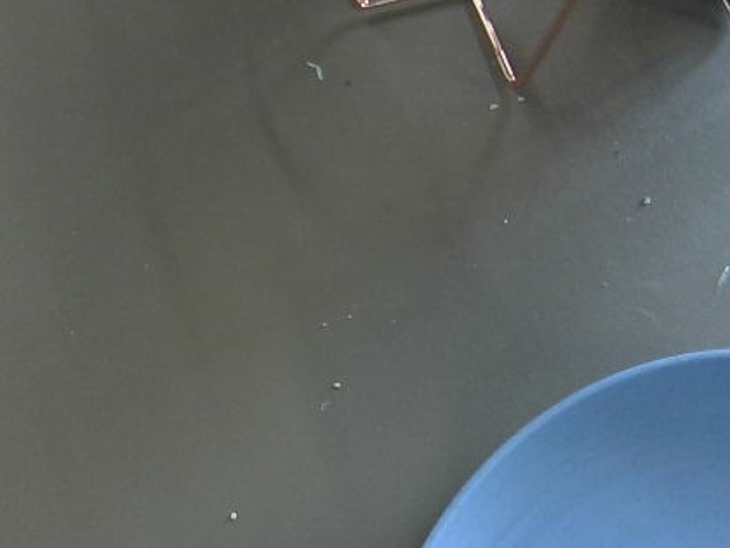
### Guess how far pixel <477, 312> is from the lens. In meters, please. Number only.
0.259

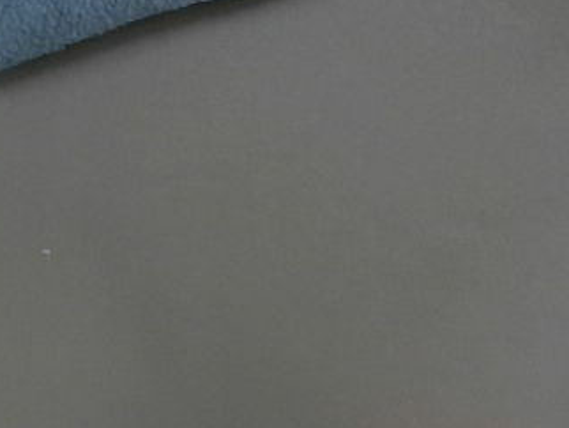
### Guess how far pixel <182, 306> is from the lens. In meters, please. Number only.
0.239

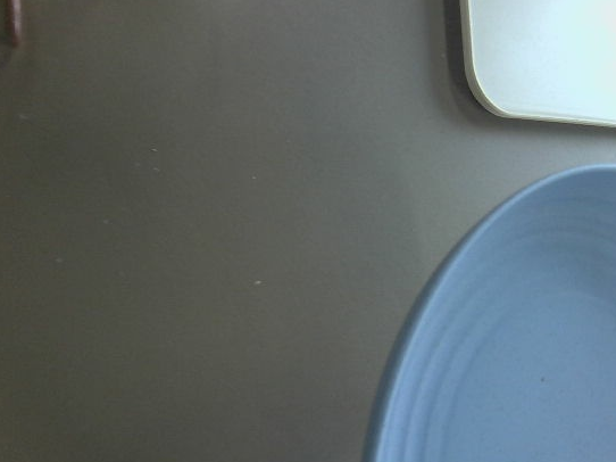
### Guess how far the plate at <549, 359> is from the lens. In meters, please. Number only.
0.203

